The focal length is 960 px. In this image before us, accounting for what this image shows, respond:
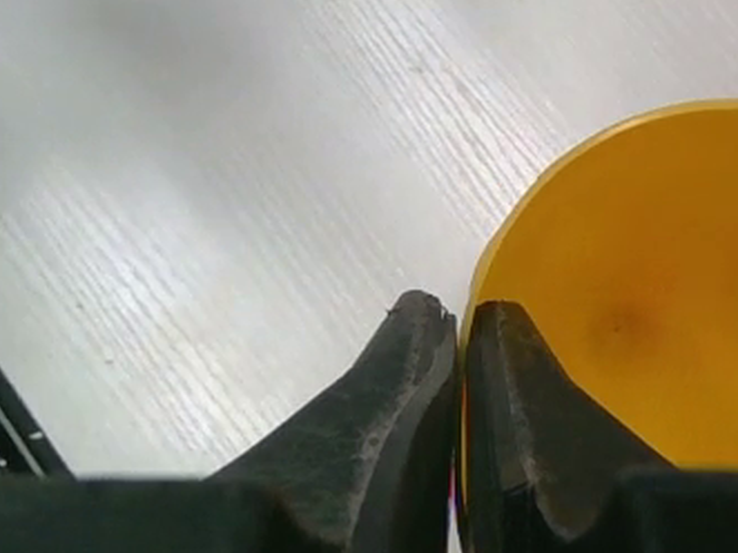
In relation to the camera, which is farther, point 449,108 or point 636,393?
point 449,108

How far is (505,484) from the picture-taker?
79 mm

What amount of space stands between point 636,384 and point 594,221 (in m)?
0.04

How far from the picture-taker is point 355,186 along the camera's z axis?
0.38 meters

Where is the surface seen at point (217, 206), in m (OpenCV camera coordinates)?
(-0.057, -0.028, 0.380)

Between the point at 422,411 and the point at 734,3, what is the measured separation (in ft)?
1.07

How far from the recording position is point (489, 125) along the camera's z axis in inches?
14.62

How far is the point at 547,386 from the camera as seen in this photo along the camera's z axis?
0.334 ft

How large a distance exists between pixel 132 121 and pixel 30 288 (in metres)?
0.07

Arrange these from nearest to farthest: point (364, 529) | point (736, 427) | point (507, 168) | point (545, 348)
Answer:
1. point (364, 529)
2. point (545, 348)
3. point (736, 427)
4. point (507, 168)

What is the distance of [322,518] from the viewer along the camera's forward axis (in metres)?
0.07

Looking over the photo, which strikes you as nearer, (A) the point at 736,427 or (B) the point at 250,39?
(A) the point at 736,427

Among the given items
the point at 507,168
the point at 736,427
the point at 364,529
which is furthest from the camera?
the point at 507,168

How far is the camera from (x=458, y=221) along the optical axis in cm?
37.0

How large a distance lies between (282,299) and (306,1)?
0.12 m

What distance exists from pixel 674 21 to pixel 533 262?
0.843 feet

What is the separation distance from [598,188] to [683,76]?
24.6 cm

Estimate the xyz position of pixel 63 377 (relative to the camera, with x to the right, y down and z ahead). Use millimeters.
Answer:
(-114, 37, 382)

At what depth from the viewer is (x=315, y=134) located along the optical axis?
378mm

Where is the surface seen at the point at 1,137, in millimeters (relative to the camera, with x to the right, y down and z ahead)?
(-143, -55, 391)

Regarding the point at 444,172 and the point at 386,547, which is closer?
the point at 386,547

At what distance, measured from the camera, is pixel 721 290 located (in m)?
0.17

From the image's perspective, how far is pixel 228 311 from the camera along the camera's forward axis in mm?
377
